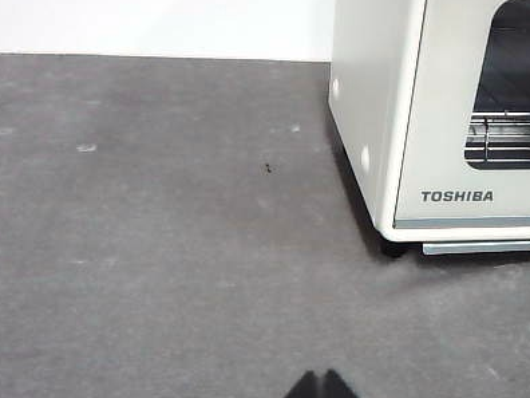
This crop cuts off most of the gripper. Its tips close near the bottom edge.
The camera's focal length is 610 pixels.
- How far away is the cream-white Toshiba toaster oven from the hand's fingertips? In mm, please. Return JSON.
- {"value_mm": 227}
